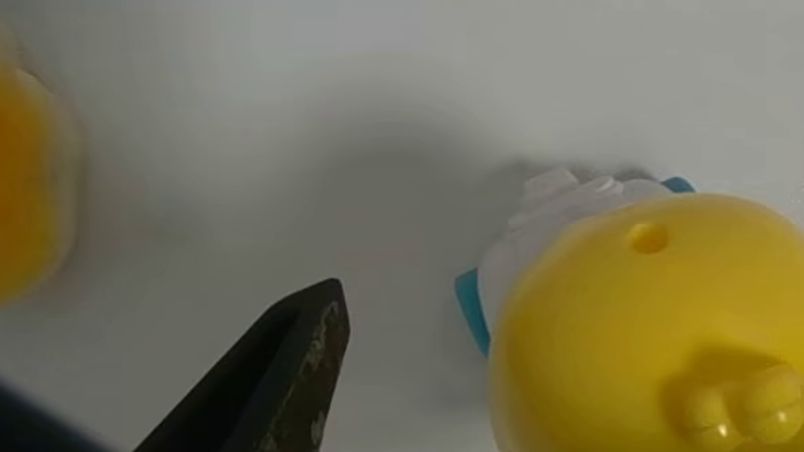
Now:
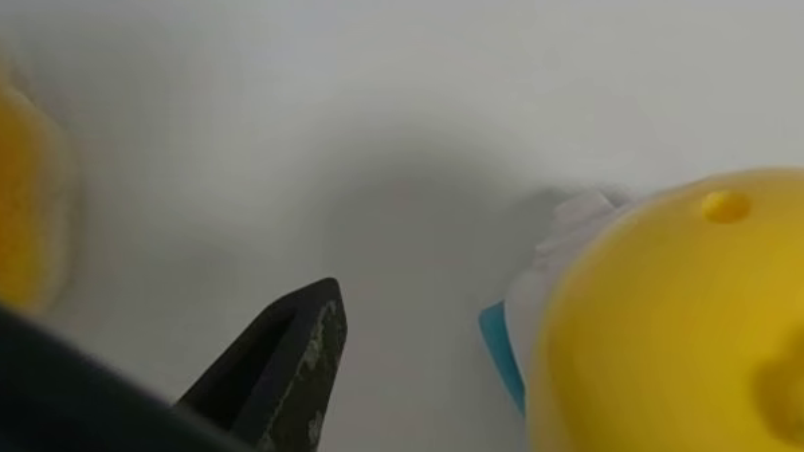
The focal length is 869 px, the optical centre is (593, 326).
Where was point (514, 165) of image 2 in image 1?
[490, 138]
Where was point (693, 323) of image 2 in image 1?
[616, 341]
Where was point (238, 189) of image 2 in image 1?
[231, 158]
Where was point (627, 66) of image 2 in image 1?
[597, 44]
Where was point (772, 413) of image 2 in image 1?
[673, 419]
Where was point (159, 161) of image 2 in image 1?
[155, 130]
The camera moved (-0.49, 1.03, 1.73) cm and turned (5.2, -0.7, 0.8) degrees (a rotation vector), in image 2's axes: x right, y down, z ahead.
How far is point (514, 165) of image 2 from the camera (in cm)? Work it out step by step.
In image 1: (490, 138)
Lens distortion: small
Corrected for the turn = (490, 138) rotated by (-5.2, 0.7, -0.8) degrees = (500, 221)
Parallax in y = 221 - 165 = 56 px
Pixels from centre = 221 - 326 = -105 px
Depth = (focal length · move down - pixels from centre · move ahead) / parallax = (869 · 1.03 - (-105) · 1.73) / 56 = (895.07 - (-181.65)) / 56 = 1076.72 / 56 = 19.2 cm
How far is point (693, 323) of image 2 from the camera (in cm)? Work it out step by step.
In image 1: (616, 341)
Lens distortion: small
Corrected for the turn = (616, 341) rotated by (-5.2, 0.7, -0.8) degrees = (628, 420)
Parallax in y = 420 - 323 = 97 px
Pixels from centre = 420 - 326 = 94 px
Depth = (focal length · move down - pixels from centre · move ahead) / parallax = (869 · 1.03 - 94 · 1.73) / 97 = (895.07 - 162.62) / 97 = 732.45 / 97 = 7.6 cm
